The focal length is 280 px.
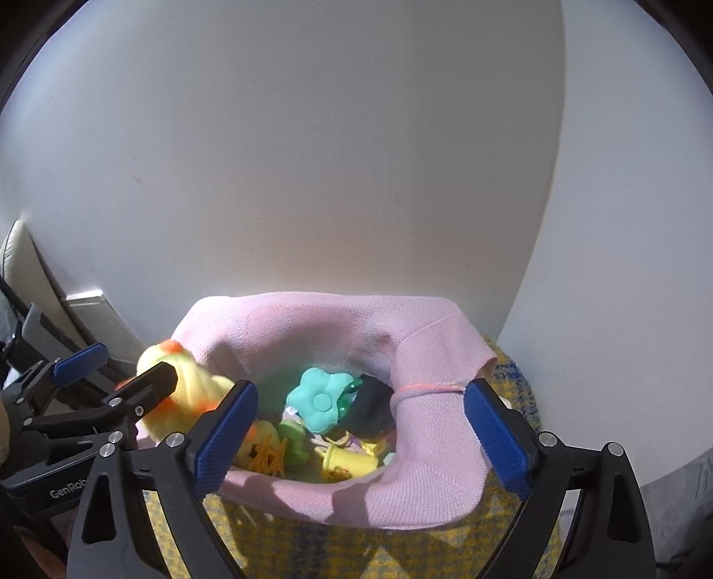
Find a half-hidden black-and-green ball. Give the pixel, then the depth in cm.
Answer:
(368, 408), 24.3 cm

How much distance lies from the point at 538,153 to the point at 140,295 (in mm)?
724

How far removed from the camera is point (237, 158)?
10.45 inches

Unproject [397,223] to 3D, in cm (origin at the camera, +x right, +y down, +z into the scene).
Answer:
(4.5, -10.1, 32.7)

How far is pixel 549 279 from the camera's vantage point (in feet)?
0.977

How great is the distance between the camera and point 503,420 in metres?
0.077

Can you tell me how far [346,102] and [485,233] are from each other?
23.4 centimetres

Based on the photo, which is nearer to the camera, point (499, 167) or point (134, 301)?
point (499, 167)

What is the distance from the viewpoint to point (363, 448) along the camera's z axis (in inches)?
10.18

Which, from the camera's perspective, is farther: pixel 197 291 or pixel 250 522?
pixel 197 291

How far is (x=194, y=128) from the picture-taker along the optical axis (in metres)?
0.230

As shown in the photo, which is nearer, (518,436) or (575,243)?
(518,436)

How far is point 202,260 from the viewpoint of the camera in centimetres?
36.9

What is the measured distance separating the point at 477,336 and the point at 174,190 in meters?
0.410

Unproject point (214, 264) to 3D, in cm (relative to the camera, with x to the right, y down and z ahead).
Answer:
(-22.6, -6.2, 37.3)

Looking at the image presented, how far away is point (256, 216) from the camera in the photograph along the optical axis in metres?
0.322

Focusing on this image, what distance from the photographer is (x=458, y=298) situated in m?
0.406

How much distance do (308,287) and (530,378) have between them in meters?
0.362

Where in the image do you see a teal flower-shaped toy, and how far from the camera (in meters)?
(319, 399), 0.277 meters
